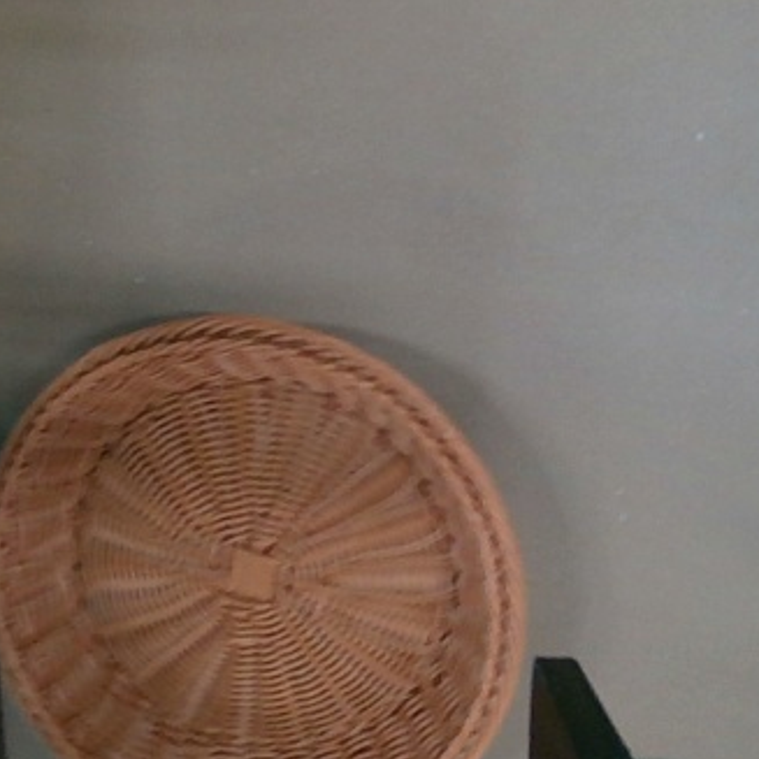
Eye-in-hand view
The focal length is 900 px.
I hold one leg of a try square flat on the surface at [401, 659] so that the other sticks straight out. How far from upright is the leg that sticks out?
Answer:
5 degrees
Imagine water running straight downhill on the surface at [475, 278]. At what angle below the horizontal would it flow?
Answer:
0 degrees
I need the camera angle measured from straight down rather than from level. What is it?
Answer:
12 degrees
